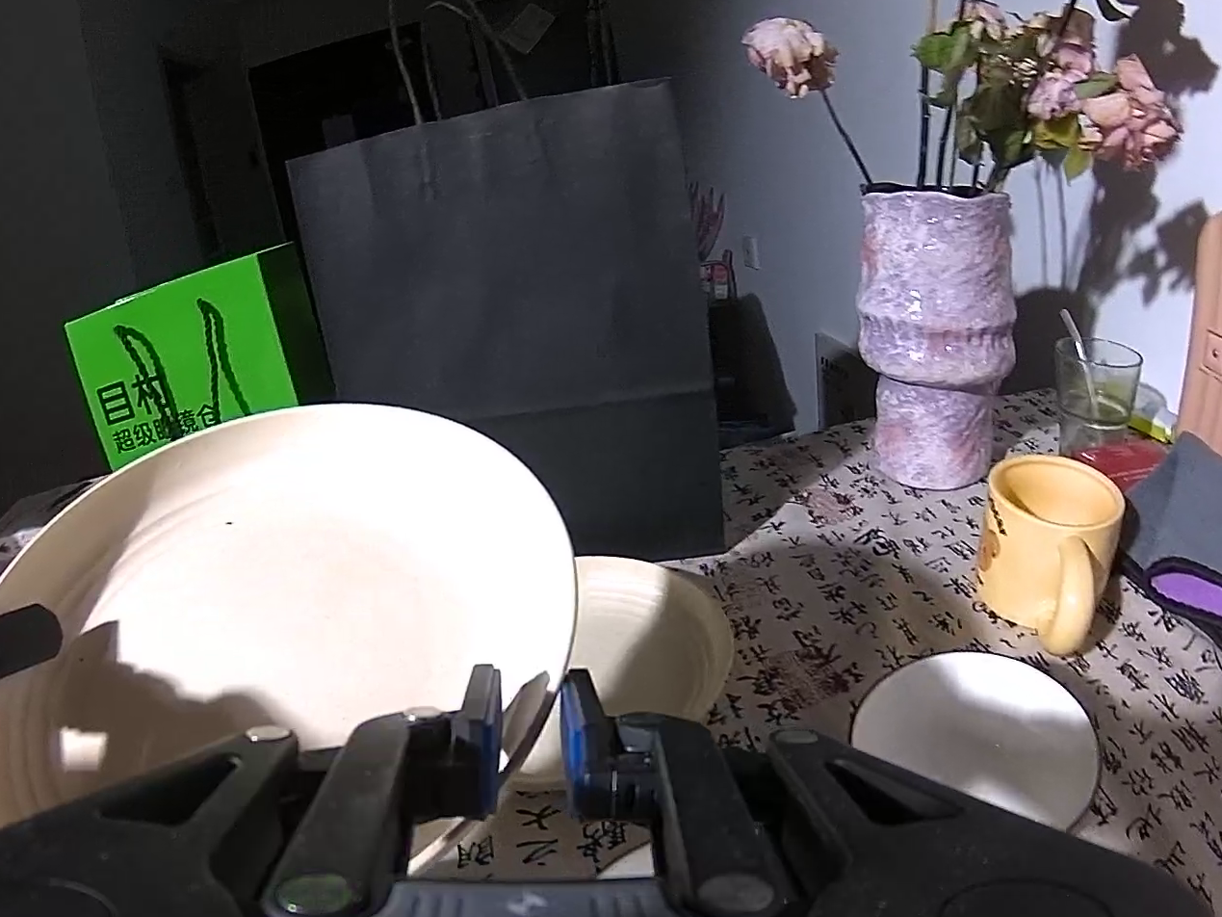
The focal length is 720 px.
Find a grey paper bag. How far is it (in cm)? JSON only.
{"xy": [508, 322], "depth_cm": 46.3}
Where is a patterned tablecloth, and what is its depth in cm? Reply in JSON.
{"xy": [817, 591], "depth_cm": 46.1}
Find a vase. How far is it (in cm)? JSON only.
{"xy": [937, 341], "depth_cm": 47.3}
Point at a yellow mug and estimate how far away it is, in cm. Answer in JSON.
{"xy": [1048, 548], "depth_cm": 33.7}
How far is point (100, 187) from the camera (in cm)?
220.1
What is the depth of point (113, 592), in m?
0.213
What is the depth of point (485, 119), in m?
0.410
